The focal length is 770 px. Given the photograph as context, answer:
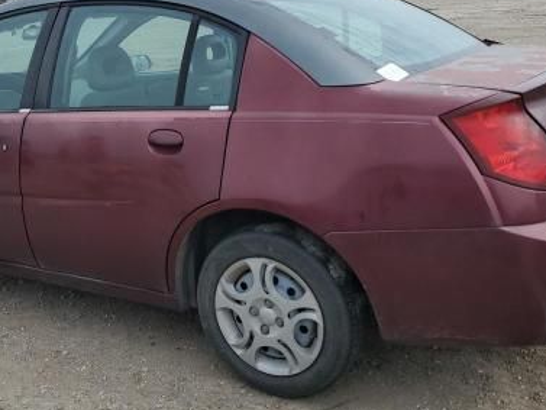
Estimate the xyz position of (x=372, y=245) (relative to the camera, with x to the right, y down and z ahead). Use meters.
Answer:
(0.35, 0.14, 2.72)

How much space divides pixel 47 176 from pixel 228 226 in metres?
0.91

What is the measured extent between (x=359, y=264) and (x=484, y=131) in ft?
2.05

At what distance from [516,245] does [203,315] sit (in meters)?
1.33

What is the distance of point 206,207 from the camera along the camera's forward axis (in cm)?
301

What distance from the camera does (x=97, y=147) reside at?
3.25 m

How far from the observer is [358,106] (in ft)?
8.89

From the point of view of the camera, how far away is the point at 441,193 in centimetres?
257

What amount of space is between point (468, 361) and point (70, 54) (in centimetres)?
225

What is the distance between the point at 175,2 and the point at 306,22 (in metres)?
0.58

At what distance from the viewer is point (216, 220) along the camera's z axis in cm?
315

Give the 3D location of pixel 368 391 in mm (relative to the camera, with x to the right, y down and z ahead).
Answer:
(387, 761, 3184)

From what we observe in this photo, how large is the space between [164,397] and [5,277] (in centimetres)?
178

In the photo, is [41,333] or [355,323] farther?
[41,333]

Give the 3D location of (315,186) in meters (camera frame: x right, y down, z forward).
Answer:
(0.15, -0.07, 2.75)

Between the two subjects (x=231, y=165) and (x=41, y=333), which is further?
(x=41, y=333)

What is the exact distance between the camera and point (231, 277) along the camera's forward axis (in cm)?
309

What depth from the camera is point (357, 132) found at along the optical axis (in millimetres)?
2687

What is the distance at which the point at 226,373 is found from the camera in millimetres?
3381

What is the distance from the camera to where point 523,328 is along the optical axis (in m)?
2.66

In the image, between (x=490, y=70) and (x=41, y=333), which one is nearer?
(x=490, y=70)
